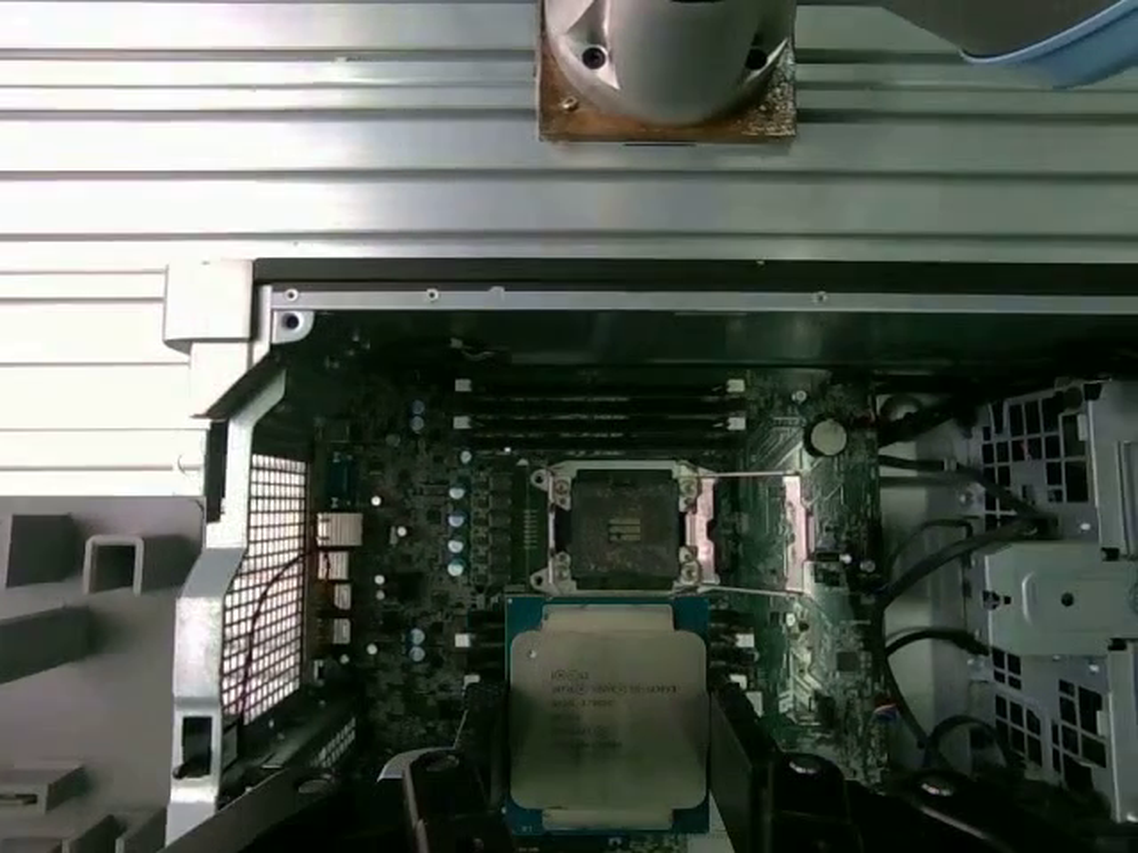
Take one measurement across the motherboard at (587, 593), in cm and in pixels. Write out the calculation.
Actual span ≈ 29.8 cm
Endpoints: (319, 593), (870, 593)
Apparent span = 870 - 319 = 551 px
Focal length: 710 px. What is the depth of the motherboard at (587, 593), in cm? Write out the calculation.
Distance = focal length · actual span / apparent span = 710 · 29.8 / 551 = 38.4 cm
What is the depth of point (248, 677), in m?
0.273
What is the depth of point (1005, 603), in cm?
30.8
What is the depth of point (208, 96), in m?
0.437
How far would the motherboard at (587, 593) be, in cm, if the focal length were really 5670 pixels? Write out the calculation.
Distance = focal length · actual span / apparent span = 5670 · 29.8 / 551 = 306.7 cm
